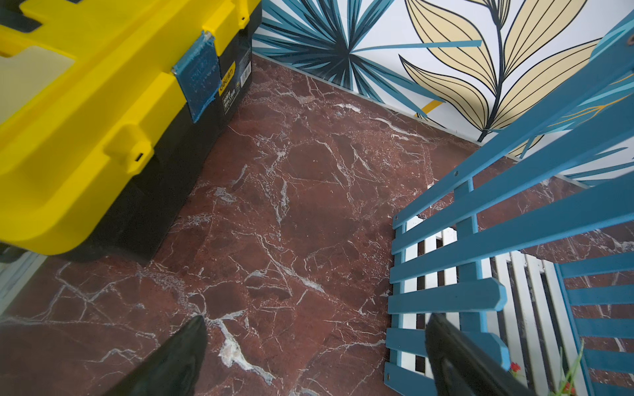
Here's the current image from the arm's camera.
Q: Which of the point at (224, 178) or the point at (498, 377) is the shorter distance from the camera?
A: point at (498, 377)
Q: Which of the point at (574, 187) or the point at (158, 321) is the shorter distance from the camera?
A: point at (158, 321)
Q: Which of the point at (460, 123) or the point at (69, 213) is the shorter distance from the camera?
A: point at (69, 213)
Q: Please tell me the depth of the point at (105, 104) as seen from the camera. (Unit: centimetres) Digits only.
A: 14.8
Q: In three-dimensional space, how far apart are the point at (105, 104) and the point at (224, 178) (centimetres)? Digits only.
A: 18.2
